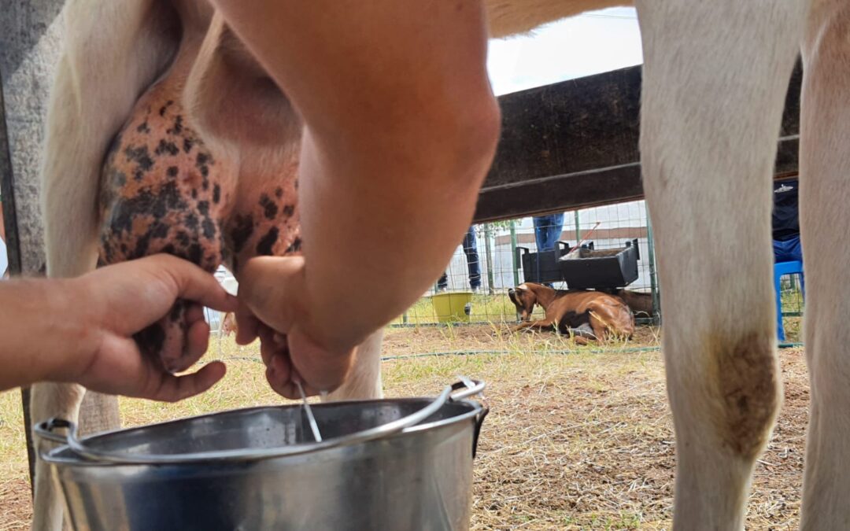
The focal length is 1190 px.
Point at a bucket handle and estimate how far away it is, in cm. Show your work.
Position in the image: (254, 455)
Edge pixels: (40, 437), (482, 390)
Size in pixels = sqrt((482 - 40)^2 + (437 - 390)^2) = 444 px
Actual size ≈ 29.2 cm
Depth = focal length * actual size / size in pixels = 1190 * 29.2 / 444 = 78.3 cm
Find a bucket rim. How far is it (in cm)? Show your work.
Position in the image: (301, 451)
Edge pixels: (40, 455), (485, 411)
Size in pixels = sqrt((485 - 40)^2 + (455 - 411)^2) = 447 px
Actual size ≈ 31.1 cm
Depth = focal length * actual size / size in pixels = 1190 * 31.1 / 447 = 82.8 cm
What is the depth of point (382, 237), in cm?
81.1
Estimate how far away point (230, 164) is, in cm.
111.0
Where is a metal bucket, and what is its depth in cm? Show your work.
Position in the image: (280, 466)
Edge pixels: (60, 480), (471, 456)
Size in pixels = sqrt((471 - 60)^2 + (480 - 456)^2) = 412 px
Actual size ≈ 27.6 cm
Depth = focal length * actual size / size in pixels = 1190 * 27.6 / 412 = 79.7 cm
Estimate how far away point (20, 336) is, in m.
0.74
